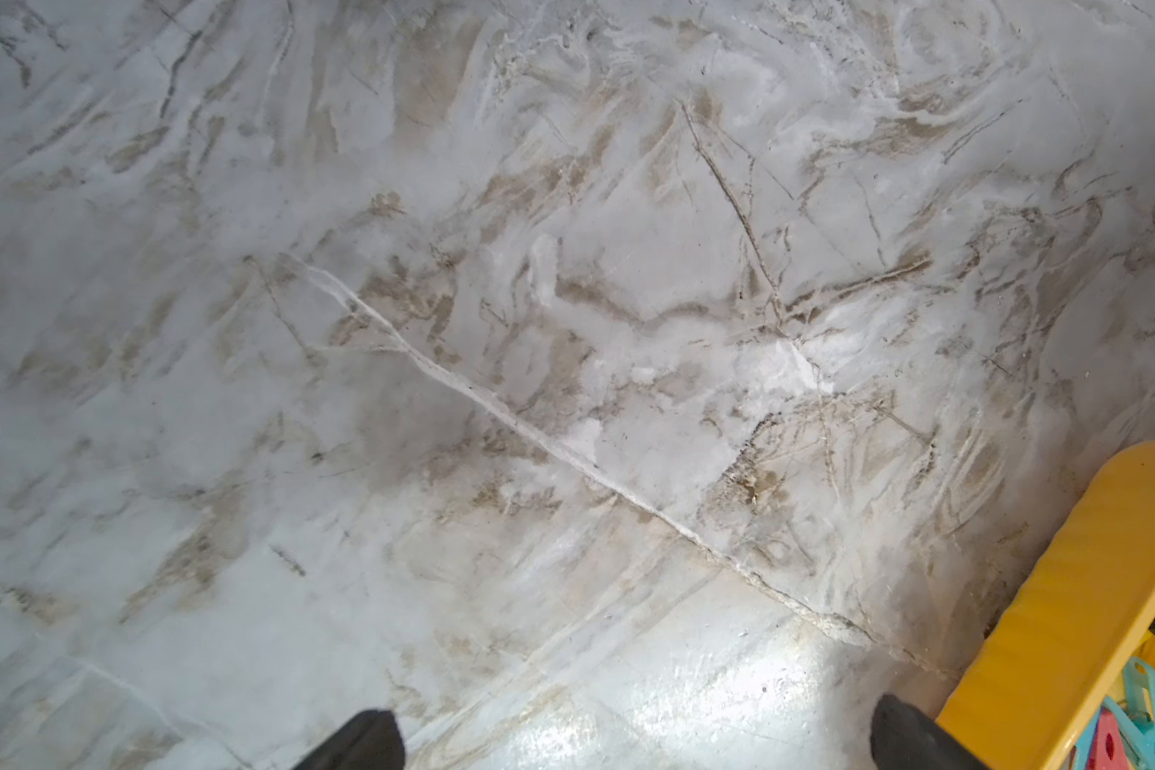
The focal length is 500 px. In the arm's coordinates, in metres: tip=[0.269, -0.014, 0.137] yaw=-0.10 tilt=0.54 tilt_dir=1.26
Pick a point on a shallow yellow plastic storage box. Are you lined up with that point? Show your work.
Shallow yellow plastic storage box: pixel (1045, 656)
Going straight down, the gripper lands at: (604, 586)
Error right in the image ≈ 0.184 m
Error up in the image ≈ -0.027 m
Image right, in the arm's axes = (cos(yaw), sin(yaw)) = (cos(-0.10), sin(-0.10)) = (0.995, -0.100)
Image up, in the arm's axes = (-sin(yaw), cos(yaw)) = (0.100, 0.995)
Move = error right · image right + error up · image up = 0.184 · (0.995, -0.100) + (-0.027) · (0.100, 0.995) = (0.180, -0.045) m
Target = tip + move = (0.269, -0.014) + (0.180, -0.045) = (0.449, -0.059) m
Length of the move = √(0.180² + (-0.045)²) = 0.186 m
Lined up (within 0.02 m)? 0.186 ≥ 0.02, so no
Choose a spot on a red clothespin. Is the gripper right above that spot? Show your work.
Red clothespin: pixel (1109, 769)
Going straight down, the gripper lands at: (604, 586)
Error right in the image ≈ 0.241 m
Error up in the image ≈ -0.086 m
Image right, in the arm's axes = (cos(yaw), sin(yaw)) = (cos(-0.10), sin(-0.10)) = (0.995, -0.100)
Image up, in the arm's axes = (-sin(yaw), cos(yaw)) = (0.100, 0.995)
Move = error right · image right + error up · image up = 0.241 · (0.995, -0.100) + (-0.086) · (0.100, 0.995) = (0.231, -0.110) m
Target = tip + move = (0.269, -0.014) + (0.231, -0.110) = (0.500, -0.124) m
Length of the move = √(0.231² + (-0.110)²) = 0.256 m
Lined up (within 0.02 m)? 0.256 ≥ 0.02, so no
